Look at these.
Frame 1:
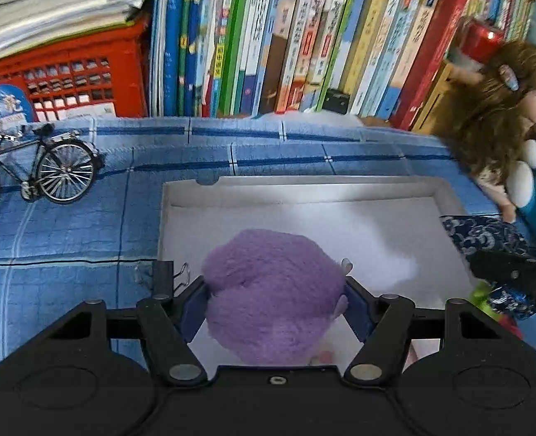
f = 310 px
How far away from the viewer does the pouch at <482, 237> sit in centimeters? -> 17.3
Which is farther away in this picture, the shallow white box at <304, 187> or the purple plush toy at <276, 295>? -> shallow white box
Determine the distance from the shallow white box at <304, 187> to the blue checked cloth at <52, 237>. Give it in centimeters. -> 23.2
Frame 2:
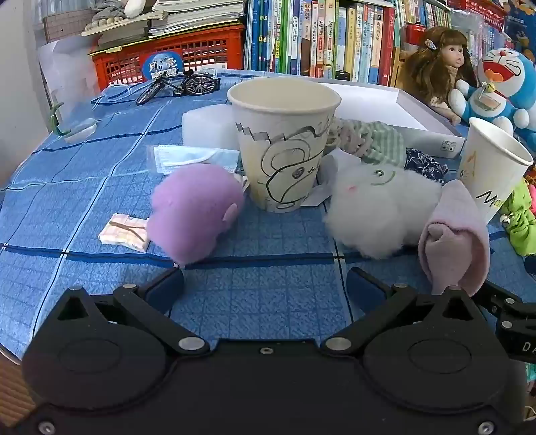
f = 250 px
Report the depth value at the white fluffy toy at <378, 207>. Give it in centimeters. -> 14.5
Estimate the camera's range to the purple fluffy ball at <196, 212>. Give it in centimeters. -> 14.8
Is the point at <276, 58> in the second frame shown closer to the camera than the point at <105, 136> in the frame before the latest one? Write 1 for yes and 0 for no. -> 0
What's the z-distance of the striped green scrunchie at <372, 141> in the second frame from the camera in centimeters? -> 20.8
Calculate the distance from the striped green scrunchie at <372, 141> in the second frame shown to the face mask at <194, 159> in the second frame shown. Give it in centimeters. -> 15.6
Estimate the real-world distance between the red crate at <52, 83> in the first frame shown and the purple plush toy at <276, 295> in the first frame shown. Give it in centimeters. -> 29.7
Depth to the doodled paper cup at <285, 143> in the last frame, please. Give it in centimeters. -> 14.7
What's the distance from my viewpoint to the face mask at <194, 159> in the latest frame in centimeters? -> 18.9
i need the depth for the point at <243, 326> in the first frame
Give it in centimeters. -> 12.3
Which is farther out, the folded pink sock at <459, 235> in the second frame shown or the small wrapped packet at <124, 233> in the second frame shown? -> small wrapped packet
